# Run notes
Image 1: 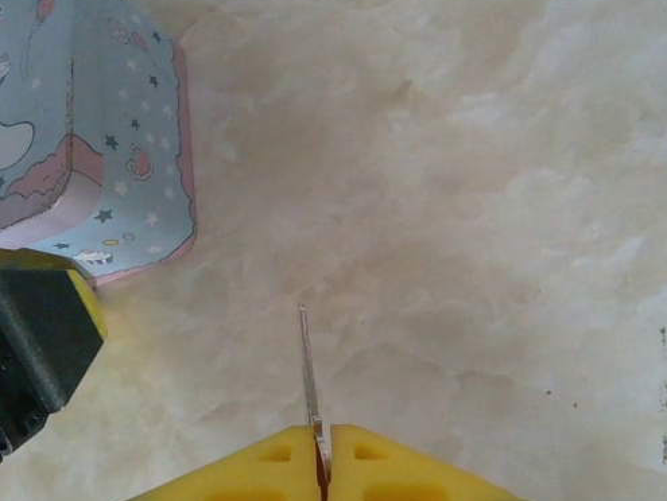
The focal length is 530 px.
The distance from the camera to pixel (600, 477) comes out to 16 cm.
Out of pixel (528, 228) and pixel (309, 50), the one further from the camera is pixel (309, 50).
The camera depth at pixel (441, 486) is 7 cm.
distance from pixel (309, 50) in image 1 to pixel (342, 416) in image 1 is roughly 16 cm
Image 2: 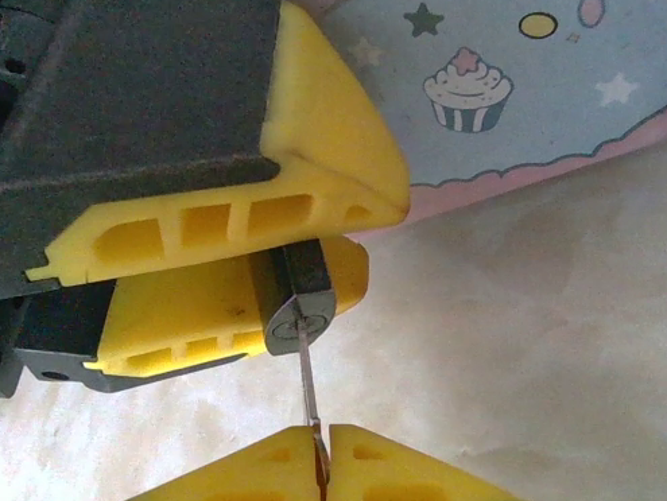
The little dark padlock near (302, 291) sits 10 cm from the camera.
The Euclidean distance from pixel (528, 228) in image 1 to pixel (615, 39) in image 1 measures 7 cm.
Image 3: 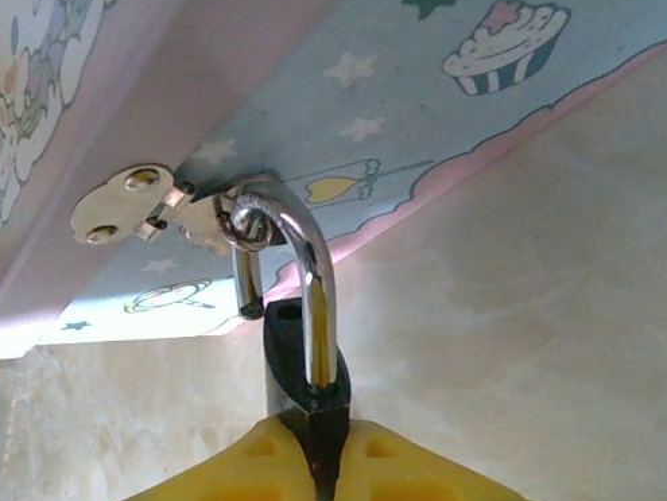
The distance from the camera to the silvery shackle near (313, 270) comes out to 8 cm.
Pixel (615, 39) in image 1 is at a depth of 19 cm.
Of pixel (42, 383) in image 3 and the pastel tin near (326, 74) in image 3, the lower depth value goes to the pastel tin near (326, 74) in image 3.
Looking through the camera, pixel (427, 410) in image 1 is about 18 cm away.
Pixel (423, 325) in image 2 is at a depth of 15 cm.
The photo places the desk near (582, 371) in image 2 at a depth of 11 cm.
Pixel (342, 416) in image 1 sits 20 cm from the camera.
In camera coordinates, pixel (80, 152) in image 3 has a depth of 7 cm.
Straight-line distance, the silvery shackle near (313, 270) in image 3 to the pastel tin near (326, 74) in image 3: 3 cm.
